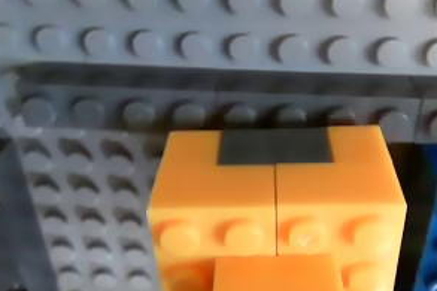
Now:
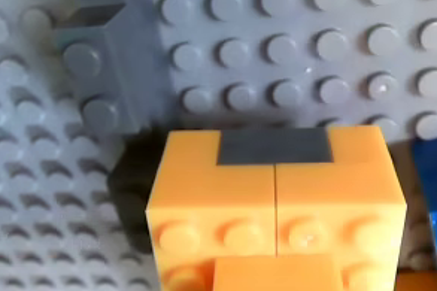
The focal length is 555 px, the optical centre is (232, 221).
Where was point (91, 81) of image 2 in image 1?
out of view
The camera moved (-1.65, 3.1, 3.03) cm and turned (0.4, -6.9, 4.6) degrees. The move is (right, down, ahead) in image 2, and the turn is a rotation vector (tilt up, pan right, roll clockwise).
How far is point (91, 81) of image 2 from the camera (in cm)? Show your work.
Same point in image 1: out of view, so can't triangulate
Depth by eye ~ 7.4 cm
